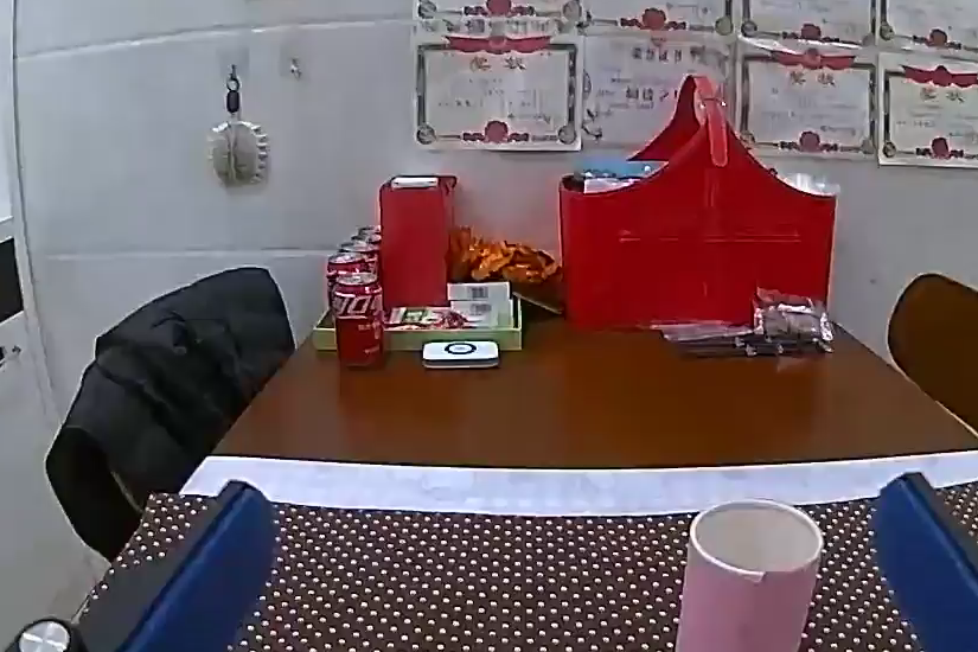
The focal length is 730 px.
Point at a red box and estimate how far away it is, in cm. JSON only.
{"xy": [685, 242], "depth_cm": 105.5}
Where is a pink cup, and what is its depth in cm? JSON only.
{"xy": [739, 644], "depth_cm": 38.2}
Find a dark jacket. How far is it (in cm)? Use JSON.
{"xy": [172, 376], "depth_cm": 75.1}
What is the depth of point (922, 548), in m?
0.096
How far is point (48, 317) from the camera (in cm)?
121.4
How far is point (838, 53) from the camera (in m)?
1.201
